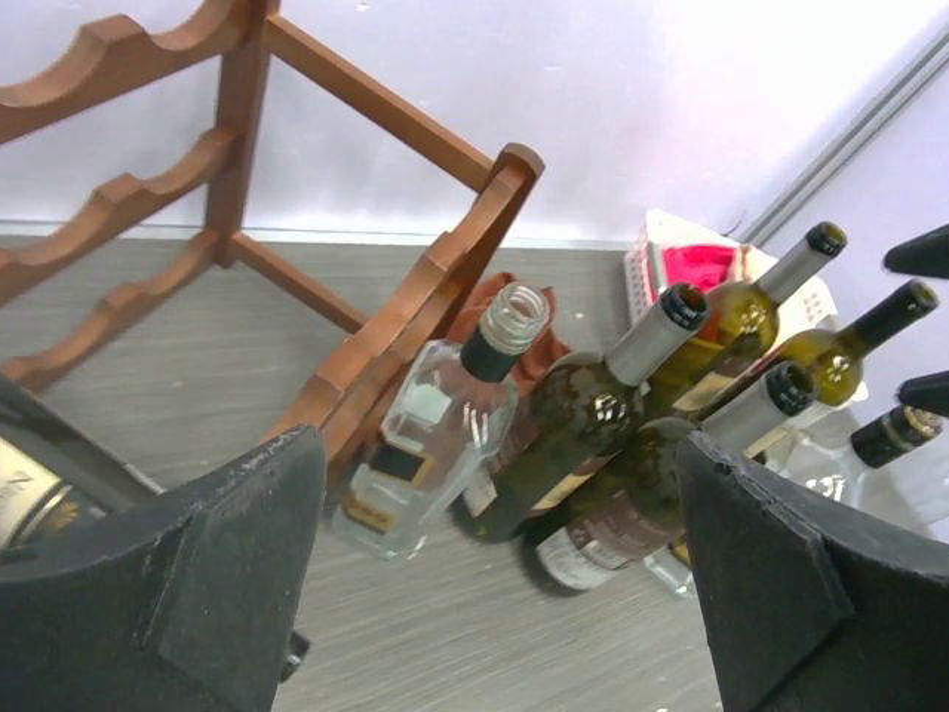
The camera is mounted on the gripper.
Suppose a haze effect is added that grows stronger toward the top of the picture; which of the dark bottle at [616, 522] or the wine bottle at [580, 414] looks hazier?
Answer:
the wine bottle
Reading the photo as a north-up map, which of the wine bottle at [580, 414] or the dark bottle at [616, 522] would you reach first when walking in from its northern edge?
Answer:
the wine bottle
